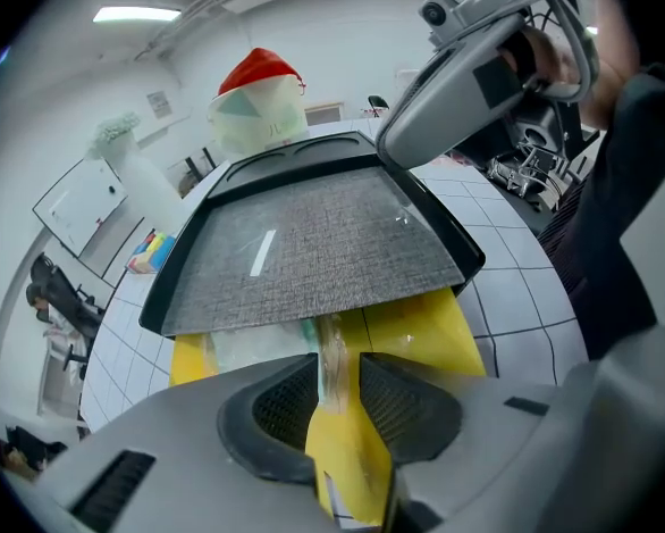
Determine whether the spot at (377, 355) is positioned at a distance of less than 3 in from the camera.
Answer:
no
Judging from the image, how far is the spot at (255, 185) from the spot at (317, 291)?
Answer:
5.7 in
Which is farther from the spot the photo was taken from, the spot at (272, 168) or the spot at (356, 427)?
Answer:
the spot at (272, 168)
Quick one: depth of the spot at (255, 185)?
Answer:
6.5 in
